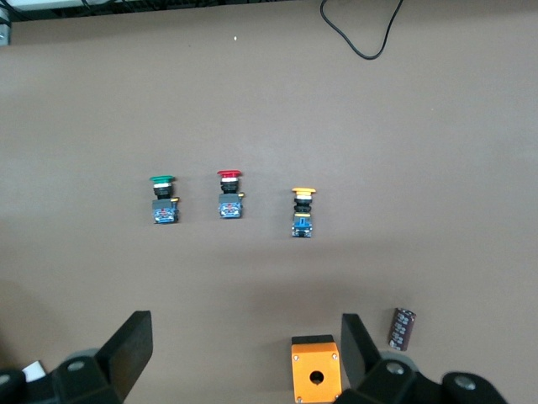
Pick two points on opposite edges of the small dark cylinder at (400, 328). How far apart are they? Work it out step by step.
Real span ≈ 3.3 cm
Endpoints: (390, 326), (411, 332)
Span in the image = √((411 − 390)² + (332 − 326)²) = 22 px
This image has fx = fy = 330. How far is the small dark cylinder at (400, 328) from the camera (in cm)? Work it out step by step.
Distance = focal length × real span ÷ span in the image = 330 × 3.3 ÷ 22 = 49.5 cm
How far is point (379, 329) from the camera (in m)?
0.550
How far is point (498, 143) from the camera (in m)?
0.532
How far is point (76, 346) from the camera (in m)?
0.577
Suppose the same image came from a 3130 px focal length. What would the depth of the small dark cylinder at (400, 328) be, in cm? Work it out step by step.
Distance = focal length × real span ÷ span in the image = 3130 × 3.3 ÷ 22 = 469.5 cm
